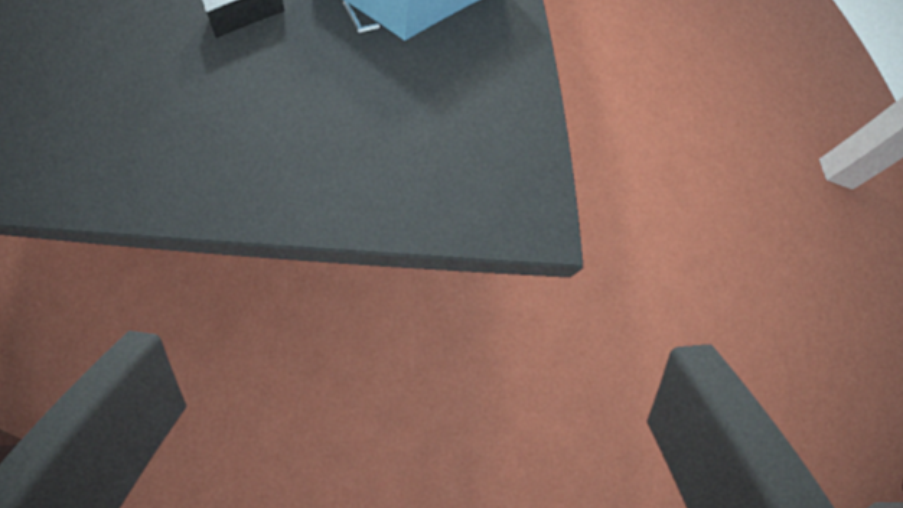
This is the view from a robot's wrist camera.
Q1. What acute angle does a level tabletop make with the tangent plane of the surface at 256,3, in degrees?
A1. 90

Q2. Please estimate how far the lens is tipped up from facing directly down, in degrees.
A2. 21

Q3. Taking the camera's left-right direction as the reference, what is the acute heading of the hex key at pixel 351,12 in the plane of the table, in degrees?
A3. 65

